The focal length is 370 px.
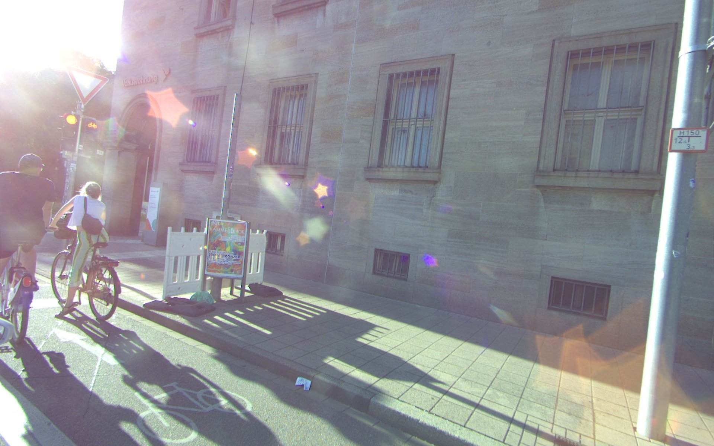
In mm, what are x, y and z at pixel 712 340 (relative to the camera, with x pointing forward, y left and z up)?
(4996, -4819, -1409)

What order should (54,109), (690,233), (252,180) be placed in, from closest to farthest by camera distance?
1. (690,233)
2. (252,180)
3. (54,109)

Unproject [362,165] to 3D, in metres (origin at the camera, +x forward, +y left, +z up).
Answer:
(8.02, -0.09, 1.43)

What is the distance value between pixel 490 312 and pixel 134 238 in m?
12.7

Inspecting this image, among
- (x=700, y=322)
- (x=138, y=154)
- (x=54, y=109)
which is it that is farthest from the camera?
(x=54, y=109)

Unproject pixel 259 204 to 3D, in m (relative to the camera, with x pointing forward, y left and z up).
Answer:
(9.62, 2.60, 0.72)

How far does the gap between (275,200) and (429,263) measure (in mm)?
4334

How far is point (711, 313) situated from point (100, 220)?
8.31 meters

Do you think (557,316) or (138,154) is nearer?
(557,316)

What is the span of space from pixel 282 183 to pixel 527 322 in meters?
6.24

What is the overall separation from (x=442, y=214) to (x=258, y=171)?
5.07m

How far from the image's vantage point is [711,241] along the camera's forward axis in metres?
5.04

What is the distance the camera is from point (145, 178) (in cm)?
1471

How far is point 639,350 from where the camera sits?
5.39 meters

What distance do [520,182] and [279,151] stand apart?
5.78 meters

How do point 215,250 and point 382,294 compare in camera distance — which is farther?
point 382,294

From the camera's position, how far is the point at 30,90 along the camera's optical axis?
33533 millimetres

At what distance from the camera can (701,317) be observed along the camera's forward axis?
16.3 ft

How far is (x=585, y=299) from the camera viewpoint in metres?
5.87

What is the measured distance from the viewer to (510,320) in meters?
6.33

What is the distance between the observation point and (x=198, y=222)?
11.1m

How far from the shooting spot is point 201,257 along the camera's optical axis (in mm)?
5762
